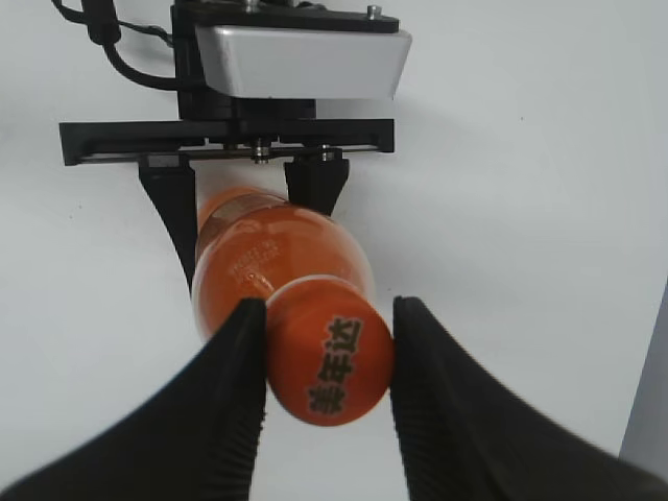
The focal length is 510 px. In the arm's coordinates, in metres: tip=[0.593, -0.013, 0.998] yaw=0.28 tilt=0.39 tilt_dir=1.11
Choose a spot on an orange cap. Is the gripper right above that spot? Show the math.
Orange cap: pixel (329, 360)
Going straight down, the gripper lands at: (331, 338)
Offset right in the image ~ -0.003 m
Offset up in the image ~ -0.001 m
Image right, in the arm's axes = (cos(yaw), sin(yaw)) = (cos(0.28), sin(0.28)) = (0.961, 0.276)
Image up, in the arm's axes = (-sin(yaw), cos(yaw)) = (-0.276, 0.961)
Move = offset right * image right + offset up * image up = -0.003 * (0.961, 0.276) + (-0.001) * (-0.276, 0.961) = (-0.003, -0.002) m
Target = tip + move = (0.593, -0.013) + (-0.003, -0.002) = (0.590, -0.015) m
Length of the move = sqrt((-0.003)**2 + (-0.002)**2) = 0.004 m
Lined up (within 0.02 m)? 0.004 < 0.02, so yes
